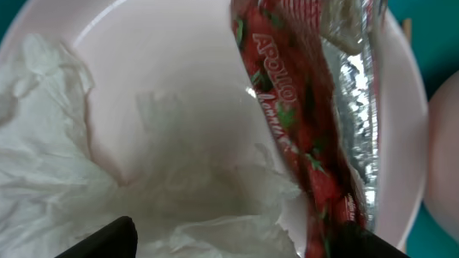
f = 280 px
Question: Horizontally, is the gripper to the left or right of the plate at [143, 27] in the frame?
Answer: right

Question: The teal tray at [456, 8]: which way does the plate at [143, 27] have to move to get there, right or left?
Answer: right

